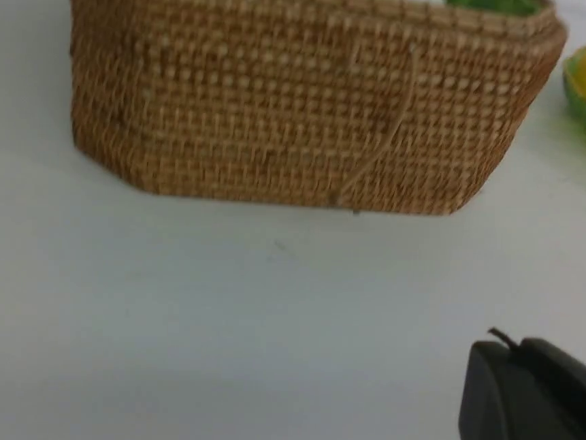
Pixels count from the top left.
Taking the surface at (x=584, y=380) as the reference, how far behind it is the surface at (x=414, y=332) in depth in cm? 20.0 cm.
Estimate how far from the lens the surface at (x=314, y=146) is. [cm] 31.6 cm.
From where this photo was taken, how far away is the surface at (x=415, y=322) in cm? 30.4 cm.
Does the camera see the surface at (x=264, y=386) at a greater distance than the surface at (x=434, y=166)? No.
